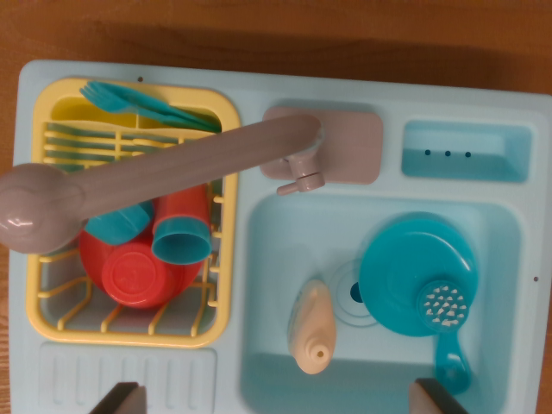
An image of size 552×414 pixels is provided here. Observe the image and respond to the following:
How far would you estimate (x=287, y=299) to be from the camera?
1.470ft

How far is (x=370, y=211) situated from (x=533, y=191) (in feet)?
0.40

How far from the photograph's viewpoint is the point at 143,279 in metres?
0.38

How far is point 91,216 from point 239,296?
0.20 meters

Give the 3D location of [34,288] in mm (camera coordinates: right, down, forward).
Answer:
(-173, 53, 375)

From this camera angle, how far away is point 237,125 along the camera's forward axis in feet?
1.21

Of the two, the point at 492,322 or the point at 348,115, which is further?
the point at 492,322

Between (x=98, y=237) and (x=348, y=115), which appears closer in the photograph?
(x=348, y=115)

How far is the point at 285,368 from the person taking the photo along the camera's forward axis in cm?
44.8

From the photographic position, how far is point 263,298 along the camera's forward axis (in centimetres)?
44.6

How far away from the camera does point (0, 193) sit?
180 millimetres

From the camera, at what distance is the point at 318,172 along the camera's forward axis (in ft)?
1.09

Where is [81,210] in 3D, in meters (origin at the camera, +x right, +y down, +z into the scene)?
(-0.071, -0.001, 0.190)

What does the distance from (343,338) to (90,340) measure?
0.672 feet

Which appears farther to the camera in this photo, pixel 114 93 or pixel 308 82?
pixel 308 82

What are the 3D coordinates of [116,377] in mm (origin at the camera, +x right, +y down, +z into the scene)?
(-119, 120, 386)

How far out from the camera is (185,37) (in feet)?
1.56

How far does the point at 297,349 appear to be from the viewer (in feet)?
1.20

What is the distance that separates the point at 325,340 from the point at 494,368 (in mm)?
160

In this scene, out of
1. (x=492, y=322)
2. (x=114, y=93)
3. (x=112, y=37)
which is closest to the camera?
(x=114, y=93)

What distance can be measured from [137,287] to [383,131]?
211mm

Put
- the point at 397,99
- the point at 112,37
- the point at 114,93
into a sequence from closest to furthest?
the point at 114,93 < the point at 397,99 < the point at 112,37

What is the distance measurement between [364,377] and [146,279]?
7.93 inches
